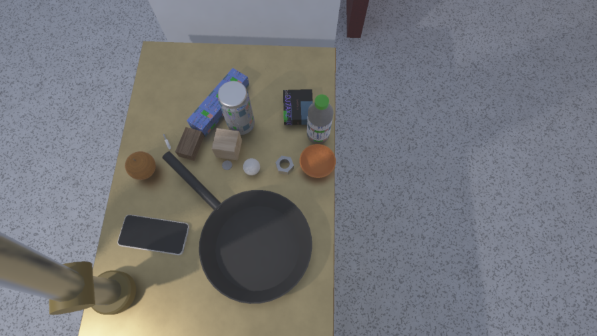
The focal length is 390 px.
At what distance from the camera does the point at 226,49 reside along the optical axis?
1045 millimetres

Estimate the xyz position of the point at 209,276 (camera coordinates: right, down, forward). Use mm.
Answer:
(-184, 224, 797)

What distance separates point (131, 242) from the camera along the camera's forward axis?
853 millimetres

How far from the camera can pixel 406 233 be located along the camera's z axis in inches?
58.42

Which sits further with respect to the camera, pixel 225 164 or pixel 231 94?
pixel 225 164

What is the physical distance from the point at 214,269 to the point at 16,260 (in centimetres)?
43.8

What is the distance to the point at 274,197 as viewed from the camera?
0.861 meters

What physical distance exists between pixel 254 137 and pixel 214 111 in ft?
0.373

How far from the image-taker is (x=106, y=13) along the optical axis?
185.7cm

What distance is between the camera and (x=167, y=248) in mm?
849

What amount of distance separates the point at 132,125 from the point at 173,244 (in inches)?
12.88

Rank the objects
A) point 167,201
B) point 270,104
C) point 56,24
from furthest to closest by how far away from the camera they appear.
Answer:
point 56,24 → point 270,104 → point 167,201

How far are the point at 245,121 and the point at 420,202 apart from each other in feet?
2.983

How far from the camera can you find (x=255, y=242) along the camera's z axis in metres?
0.858

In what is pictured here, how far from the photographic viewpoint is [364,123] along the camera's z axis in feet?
5.411

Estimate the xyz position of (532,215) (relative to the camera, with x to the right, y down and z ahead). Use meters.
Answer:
(0.915, 0.184, 1.510)

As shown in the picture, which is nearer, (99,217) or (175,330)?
(175,330)
